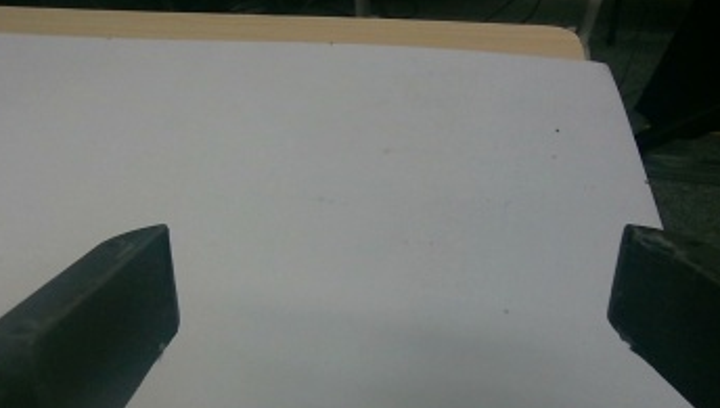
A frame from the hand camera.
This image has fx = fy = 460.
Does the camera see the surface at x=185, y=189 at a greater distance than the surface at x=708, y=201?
No
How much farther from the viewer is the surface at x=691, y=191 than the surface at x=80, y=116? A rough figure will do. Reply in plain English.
It's 76 cm deeper.
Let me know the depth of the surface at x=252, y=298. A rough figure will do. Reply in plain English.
Looks like 20 cm.
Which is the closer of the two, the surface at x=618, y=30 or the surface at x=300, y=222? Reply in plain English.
The nearer one is the surface at x=300, y=222.
